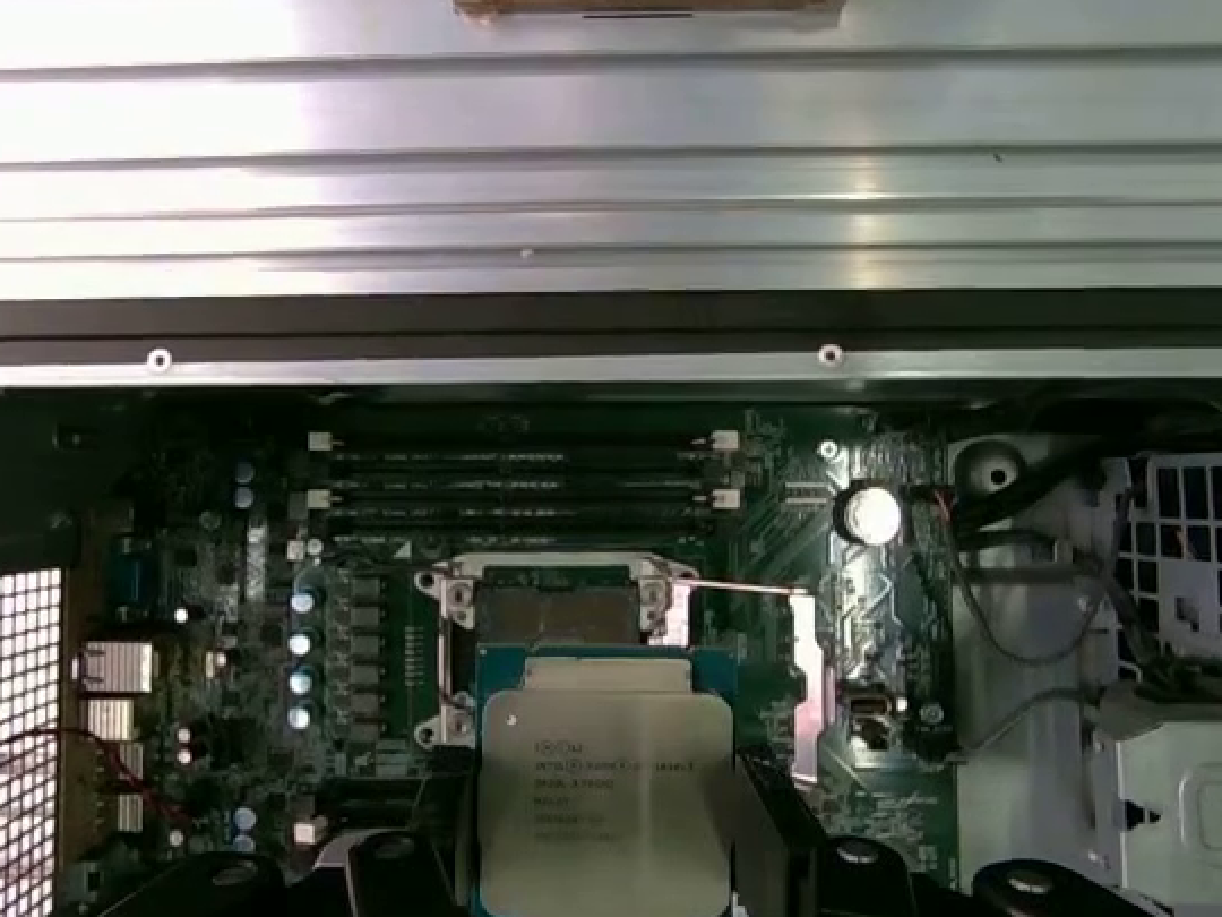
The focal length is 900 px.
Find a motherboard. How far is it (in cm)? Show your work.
Pixel: (356, 587)
Edge pixels: (82, 671), (951, 677)
Size in the image = √((951 − 82)² + (677 − 671)²) = 869 px
Actual size ≈ 30.1 cm
Distance = focal length × actual size ÷ size in the image = 900 × 30.1 ÷ 869 = 31.2 cm
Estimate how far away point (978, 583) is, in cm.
33.4
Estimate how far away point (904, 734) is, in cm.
31.8
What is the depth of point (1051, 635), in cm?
33.2
